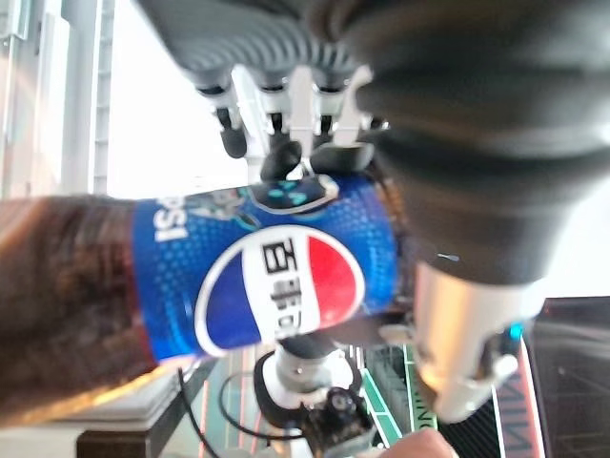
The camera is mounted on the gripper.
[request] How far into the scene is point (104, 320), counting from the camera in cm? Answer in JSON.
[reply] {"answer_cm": 7.5}
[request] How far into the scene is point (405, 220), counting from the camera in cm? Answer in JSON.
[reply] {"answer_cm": 7.7}
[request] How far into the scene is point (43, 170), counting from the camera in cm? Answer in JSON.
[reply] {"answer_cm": 25.7}
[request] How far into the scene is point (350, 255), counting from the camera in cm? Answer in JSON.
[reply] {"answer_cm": 8.6}
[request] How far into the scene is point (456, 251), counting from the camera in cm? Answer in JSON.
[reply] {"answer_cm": 6.4}
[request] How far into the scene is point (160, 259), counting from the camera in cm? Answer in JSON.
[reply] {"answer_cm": 7.7}
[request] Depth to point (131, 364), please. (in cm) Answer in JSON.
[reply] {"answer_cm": 8.0}
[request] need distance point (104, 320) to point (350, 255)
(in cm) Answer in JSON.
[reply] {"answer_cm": 6.6}
